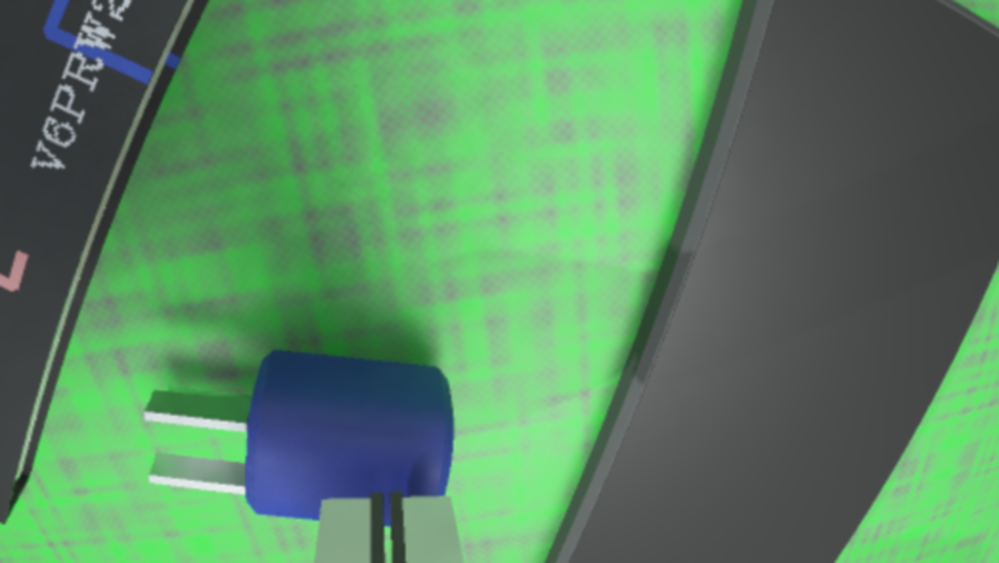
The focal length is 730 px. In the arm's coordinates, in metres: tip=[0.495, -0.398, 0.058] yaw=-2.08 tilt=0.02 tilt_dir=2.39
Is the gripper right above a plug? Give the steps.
Plug: at (318, 433)
Spot straight below the gripper: (386, 506)
Gap right in the picture ≈ -0.010 m
Gap up in the picture ≈ 0.013 m
Picture right, in the arm's axes = (cos(yaw), sin(yaw)) = (cos(-2.08), sin(-2.08)) = (-0.487, -0.873)
Picture up, in the arm's axes = (-sin(yaw), cos(yaw)) = (0.873, -0.487)
Move = gap right × picture right + gap up × picture up = -0.010 × (-0.487, -0.873) + 0.013 × (0.873, -0.487) = (0.016, 0.002) m
New position = tip + move = (0.495, -0.398) + (0.016, 0.002) = (0.511, -0.396) m
Length of the move = √(0.016² + 0.002²) = 0.016 m
Lined up (within 0.02 m)? 0.016 < 0.02, so yes
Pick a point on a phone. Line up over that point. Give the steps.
Phone: at (799, 301)
Spot straight below the gripper: (386, 506)
Gap right in the picture ≈ 0.074 m
Gap up in the picture ≈ 0.026 m
Picture right, in the arm's axes = (cos(yaw), sin(yaw)) = (cos(-2.08), sin(-2.08)) = (-0.487, -0.873)
Picture up, in the arm's axes = (-sin(yaw), cos(yaw)) = (0.873, -0.487)
Move = gap right × picture right + gap up × picture up = 0.074 × (-0.487, -0.873) + 0.026 × (0.873, -0.487) = (-0.013, -0.077) m
New position = tip + move = (0.495, -0.398) + (-0.013, -0.077) = (0.482, -0.475) m
Length of the move = √((-0.013)² + (-0.077)²) = 0.078 m
Lined up before the move (within 0.02 m)? 0.078 ≥ 0.02, so no
